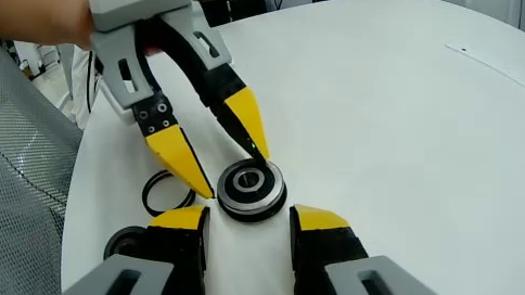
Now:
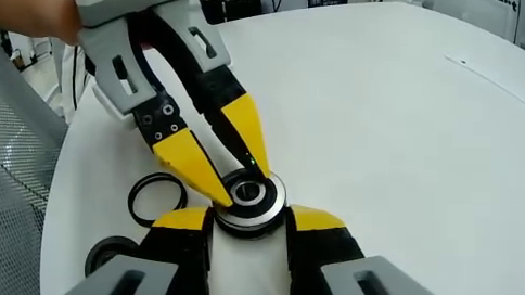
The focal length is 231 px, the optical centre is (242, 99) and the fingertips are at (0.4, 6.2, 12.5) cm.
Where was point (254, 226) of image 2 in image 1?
[254, 209]
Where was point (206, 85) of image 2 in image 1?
[211, 81]
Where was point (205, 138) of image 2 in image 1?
[212, 128]
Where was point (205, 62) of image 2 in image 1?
[209, 61]
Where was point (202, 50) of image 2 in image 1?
[206, 51]
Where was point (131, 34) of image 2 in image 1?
[137, 39]
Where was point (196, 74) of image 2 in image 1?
[203, 71]
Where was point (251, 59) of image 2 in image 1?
[254, 56]
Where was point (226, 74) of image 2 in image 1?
[227, 71]
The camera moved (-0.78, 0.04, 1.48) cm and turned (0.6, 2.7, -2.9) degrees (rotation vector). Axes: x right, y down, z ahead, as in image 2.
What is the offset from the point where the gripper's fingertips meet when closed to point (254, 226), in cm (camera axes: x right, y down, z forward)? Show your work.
Same point in image 1: (254, 209)
Lens distortion: noticeable, but triangulation still works here
Corrected for the turn = (254, 209) rotated by (-0.6, -2.7, 2.9) degrees = (237, 212)
Disparity in x = 237 - 254 = -17 px
Pixels from centre = 237 - 242 = -5 px
Depth = (focal length × move right - pixels from centre × move ahead) / disparity = (231 × (-0.78) - (-5) × 1.48) / (-17) = (-180.18 - (-7.4)) / (-17) = -172.78 / (-17) = 10.2 cm
Right of the camera ≈ 0.6 cm
Down from the camera ≈ 6.3 cm
From the fingertips = (right, down, depth) - fingertips = (0.6, 6.3, 10.2) - (0.4, 6.2, 12.5) = (0.2, 0.1, -2.3) cm
Between the fingers? yes
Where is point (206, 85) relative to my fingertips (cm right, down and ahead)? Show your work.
Same point in image 1: (211, 81)
Lens distortion: small
Corrected for the turn = (211, 81) rotated by (-0.6, -2.7, 2.9) degrees = (201, 81)
Disparity in x = 201 - 206 = -5 px, too small to triangulate
Depth ≈ 13.1 cm
Right of the camera = (x - centre x) × depth / focal length = (206 - 242) × 13.1 / 231 = -2.0 cm
Down from the camera = (y - centre y) × depth / focal length = (85 - 99) × 13.1 / 231 = -0.8 cm
From the fingertips = (right, down, depth) - fingertips = (-2.0, -0.8, 13.1) - (0.4, 6.2, 12.5) = (-2.4, -7.0, 0.6) cm
Between the fingers? no
